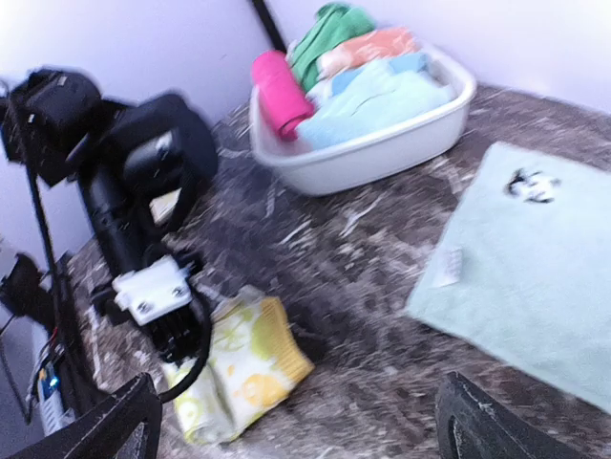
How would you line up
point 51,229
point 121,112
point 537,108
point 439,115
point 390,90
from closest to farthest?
point 121,112
point 439,115
point 390,90
point 537,108
point 51,229

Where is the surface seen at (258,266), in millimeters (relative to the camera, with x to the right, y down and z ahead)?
(-43, 40, 363)

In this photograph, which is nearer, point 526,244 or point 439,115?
point 526,244

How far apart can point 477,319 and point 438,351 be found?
40mm

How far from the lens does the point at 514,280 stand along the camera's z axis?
0.23 m

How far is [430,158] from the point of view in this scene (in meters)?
0.36

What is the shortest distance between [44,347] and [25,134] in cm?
44.0

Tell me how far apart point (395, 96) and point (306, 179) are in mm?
134

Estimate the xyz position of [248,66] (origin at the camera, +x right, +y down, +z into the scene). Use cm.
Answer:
(-12.0, -41.3, 75.0)

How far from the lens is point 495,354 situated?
205 millimetres

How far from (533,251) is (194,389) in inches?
12.37

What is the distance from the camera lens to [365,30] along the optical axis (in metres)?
0.43

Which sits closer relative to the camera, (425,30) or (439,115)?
(439,115)

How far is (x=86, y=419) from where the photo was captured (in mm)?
61

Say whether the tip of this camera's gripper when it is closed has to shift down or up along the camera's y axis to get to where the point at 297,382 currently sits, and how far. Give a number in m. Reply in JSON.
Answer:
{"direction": "down", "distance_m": 0.065}

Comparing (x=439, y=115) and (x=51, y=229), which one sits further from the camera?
(x=51, y=229)

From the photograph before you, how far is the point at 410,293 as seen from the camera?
0.891 feet

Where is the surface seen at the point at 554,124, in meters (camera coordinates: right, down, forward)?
(0.339, -0.139, 0.323)

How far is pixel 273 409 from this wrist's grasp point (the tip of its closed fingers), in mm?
185

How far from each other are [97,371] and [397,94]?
494 millimetres

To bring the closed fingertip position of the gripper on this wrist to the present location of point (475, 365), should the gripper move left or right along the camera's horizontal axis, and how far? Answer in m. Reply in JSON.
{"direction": "right", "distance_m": 0.136}

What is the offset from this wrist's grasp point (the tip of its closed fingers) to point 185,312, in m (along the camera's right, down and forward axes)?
(-0.066, -0.004, 0.088)

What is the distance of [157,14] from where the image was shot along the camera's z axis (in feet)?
1.83

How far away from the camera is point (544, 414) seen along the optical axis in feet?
0.53

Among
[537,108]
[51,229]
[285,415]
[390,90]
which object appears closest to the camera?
[285,415]

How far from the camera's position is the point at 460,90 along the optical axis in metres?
0.31

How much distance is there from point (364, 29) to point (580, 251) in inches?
16.53
